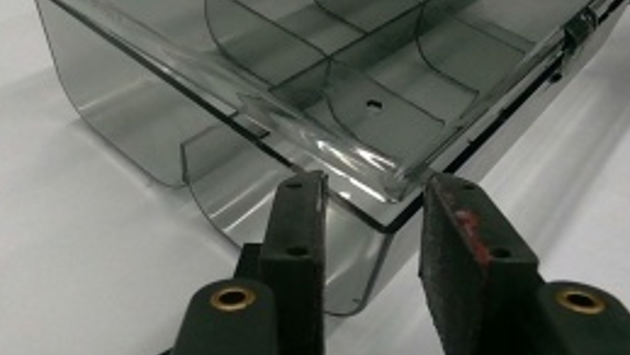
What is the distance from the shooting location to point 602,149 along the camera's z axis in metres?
0.205

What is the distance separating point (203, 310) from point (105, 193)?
0.361 feet

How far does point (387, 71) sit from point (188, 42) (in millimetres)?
79

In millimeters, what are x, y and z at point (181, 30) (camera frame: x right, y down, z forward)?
(-50, -54, 197)

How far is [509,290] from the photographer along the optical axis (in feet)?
0.221

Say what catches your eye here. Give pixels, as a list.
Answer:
- box (332, 52)

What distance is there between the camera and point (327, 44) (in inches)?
9.01

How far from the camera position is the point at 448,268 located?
8.0 cm

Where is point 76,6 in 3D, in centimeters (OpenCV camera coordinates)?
(-6.3, -4.5, 14.1)

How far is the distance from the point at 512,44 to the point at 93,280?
0.200 m

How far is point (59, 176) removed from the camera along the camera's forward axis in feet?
0.531

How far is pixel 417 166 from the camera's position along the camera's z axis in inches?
3.97

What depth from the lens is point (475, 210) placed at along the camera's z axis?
0.259ft

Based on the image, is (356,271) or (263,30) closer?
(356,271)

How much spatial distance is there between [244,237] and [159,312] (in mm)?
30

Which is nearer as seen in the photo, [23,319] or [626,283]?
[23,319]

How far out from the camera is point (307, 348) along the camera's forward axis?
0.071 meters

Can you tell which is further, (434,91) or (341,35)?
(341,35)
